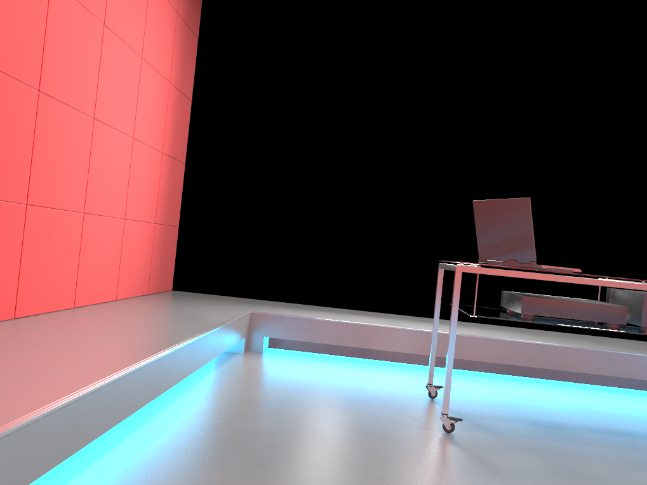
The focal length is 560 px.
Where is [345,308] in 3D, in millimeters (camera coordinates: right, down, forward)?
(171, 505, 4322)

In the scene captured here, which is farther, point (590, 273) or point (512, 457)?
point (590, 273)

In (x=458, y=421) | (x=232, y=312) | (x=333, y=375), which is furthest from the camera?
(x=232, y=312)

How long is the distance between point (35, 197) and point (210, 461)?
4.92 ft

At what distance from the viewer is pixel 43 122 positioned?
2514mm

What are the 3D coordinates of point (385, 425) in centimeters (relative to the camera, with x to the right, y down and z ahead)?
(25, 74, 229)

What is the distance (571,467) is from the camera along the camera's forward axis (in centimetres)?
200

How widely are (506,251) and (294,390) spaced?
1180 mm

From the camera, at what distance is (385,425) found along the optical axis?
2.29m

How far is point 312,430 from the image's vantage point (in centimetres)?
212

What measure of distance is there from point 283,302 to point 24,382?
290 cm

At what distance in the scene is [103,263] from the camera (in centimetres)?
323

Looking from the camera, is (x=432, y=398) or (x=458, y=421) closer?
(x=458, y=421)

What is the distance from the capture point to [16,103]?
2.32 m

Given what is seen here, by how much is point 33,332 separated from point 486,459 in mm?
1774

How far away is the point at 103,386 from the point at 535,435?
1742 millimetres

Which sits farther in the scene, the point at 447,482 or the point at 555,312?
the point at 555,312

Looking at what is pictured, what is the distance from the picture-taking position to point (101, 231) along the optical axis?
10.4 ft

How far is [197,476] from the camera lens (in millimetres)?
1613

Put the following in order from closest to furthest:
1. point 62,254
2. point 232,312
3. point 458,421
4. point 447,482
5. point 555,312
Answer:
point 447,482 < point 458,421 < point 555,312 < point 62,254 < point 232,312

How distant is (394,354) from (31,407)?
2.67 meters

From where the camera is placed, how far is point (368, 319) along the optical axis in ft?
12.4

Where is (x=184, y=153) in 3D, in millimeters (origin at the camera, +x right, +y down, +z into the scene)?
(-1088, -693, 4405)
